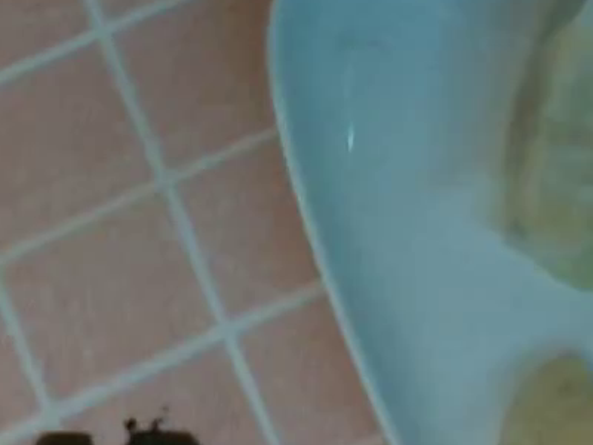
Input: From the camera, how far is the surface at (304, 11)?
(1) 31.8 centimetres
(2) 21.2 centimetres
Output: 1
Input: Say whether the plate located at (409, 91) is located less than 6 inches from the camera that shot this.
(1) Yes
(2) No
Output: 2
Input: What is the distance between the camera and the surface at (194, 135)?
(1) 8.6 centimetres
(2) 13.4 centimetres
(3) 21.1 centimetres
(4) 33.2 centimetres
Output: 4
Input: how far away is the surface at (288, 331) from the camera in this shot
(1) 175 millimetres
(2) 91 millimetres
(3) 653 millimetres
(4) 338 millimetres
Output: 4
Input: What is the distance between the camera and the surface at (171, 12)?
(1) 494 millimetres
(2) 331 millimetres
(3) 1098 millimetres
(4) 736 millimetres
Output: 2
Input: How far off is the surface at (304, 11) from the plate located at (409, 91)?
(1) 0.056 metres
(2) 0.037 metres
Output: 2
